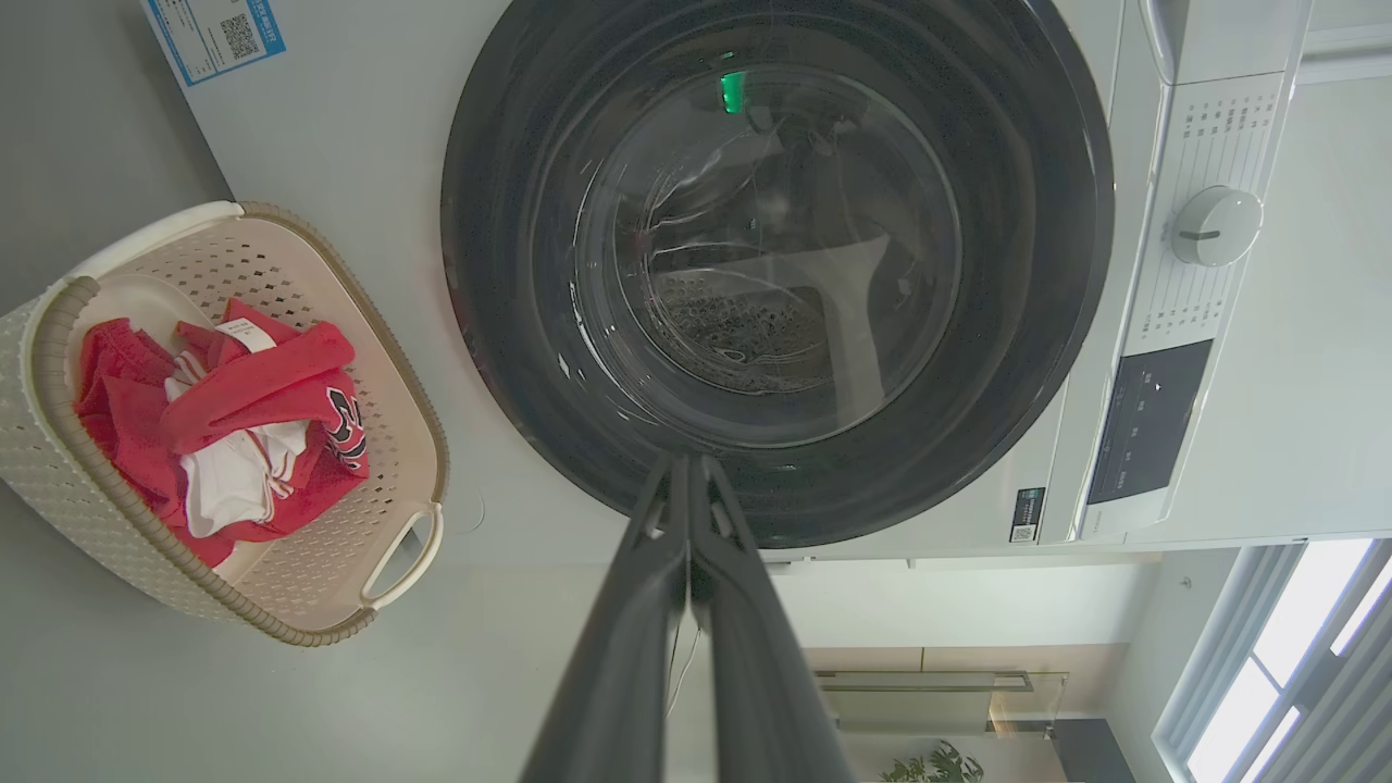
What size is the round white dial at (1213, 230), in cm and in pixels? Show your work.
True size ≈ 6.0 cm
Endpoints: (1203, 265), (1227, 186)
Apparent size = sqrt((1227 - 1203)^2 + (265 - 186)^2) = 83 px
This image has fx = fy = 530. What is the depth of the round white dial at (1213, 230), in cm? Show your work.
Depth = focal length * true size / apparent size = 530 * 6.0 / 83 = 38.3 cm
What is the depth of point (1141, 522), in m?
0.543
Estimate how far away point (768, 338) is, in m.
0.470
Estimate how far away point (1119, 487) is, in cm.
52.2
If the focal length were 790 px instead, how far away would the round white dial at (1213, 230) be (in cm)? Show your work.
Depth = focal length * true size / apparent size = 790 * 6.0 / 83 = 57.1 cm
